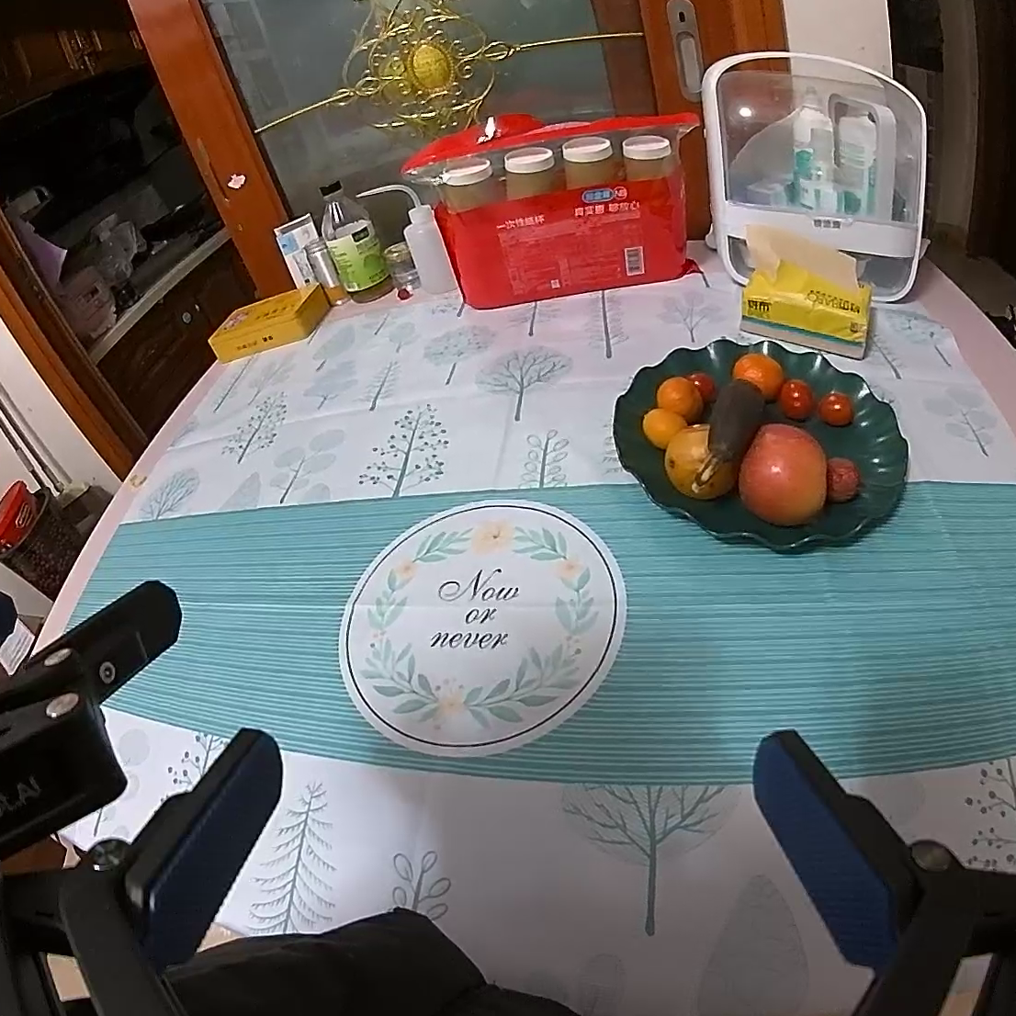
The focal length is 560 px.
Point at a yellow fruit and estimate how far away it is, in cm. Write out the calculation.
Location: (686, 453)
Edges: (676, 434), (717, 496)
Apparent span = sqrt((717 - 676)**2 + (496 - 434)**2) = 74 px
Physical span ~ 5.2 cm
Distance = focal length * physical span / apparent span = 560 * 5.2 / 74 = 39.4 cm
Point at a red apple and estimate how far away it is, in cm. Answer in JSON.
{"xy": [783, 470], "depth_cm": 32.6}
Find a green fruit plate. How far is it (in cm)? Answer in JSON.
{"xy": [870, 441], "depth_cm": 38.2}
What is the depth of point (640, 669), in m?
0.33
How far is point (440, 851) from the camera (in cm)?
29.1
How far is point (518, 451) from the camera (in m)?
0.47
